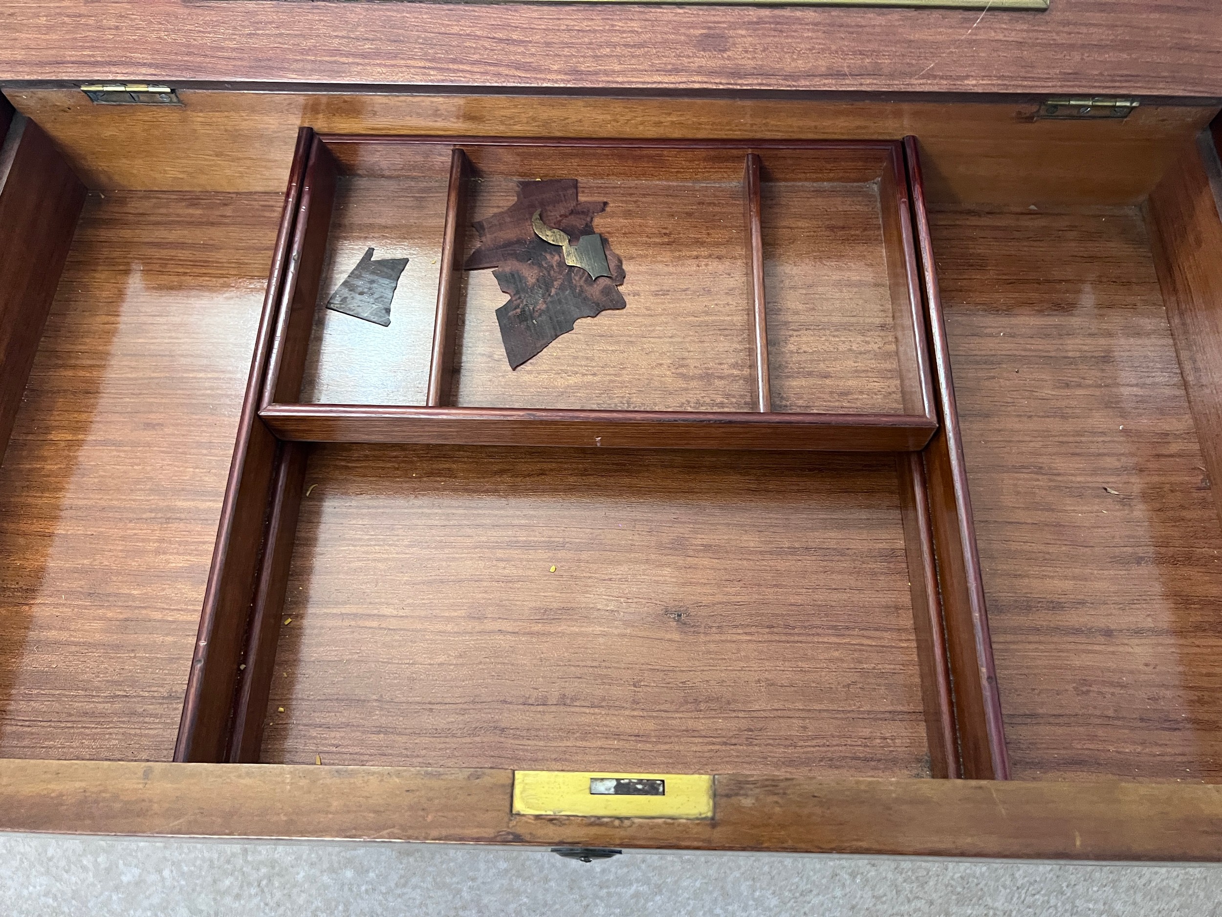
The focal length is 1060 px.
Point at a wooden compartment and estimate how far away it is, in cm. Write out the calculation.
Position in the image: (671, 289)
Edges: (285, 299), (915, 299)
Size in the image = 915 − 285 = 630 px
Actual size ≈ 29.9 cm
Depth = focal length × actual size / size in the image = 1060 × 29.9 / 630 = 50.3 cm
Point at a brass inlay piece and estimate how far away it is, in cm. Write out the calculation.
Position in the image: (577, 252)
Edges: (531, 219), (610, 270)
Size in the image = √((610 − 531)² + (270 − 219)²) = 94 px
Actual size ≈ 4.6 cm
Depth = focal length × actual size / size in the image = 1060 × 4.6 / 94 = 51.9 cm
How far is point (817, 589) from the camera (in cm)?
47.0
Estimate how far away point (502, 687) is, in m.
0.453
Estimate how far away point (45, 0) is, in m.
0.481
